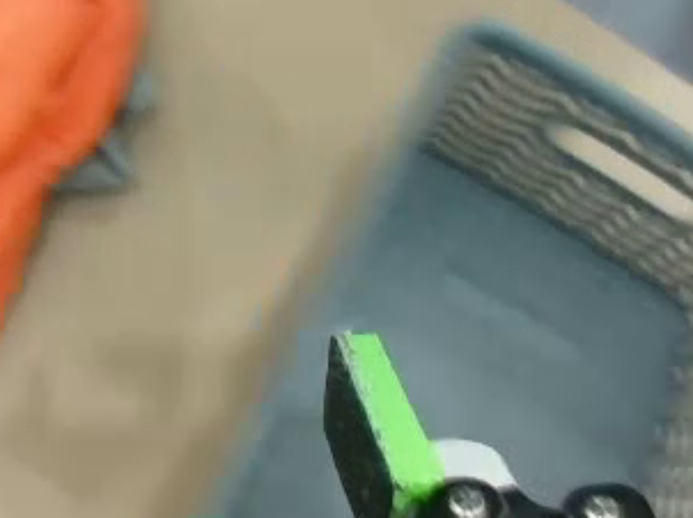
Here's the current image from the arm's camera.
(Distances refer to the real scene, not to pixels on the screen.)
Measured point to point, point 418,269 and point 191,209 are 4.7 inches apart.
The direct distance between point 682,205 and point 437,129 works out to 6.3 inches.
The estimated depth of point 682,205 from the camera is 17.9 inches.
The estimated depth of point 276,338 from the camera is 16.0 inches.
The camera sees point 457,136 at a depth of 16.2 inches.
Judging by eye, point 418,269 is 16.8 inches from the camera.
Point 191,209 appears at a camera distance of 16.2 inches.
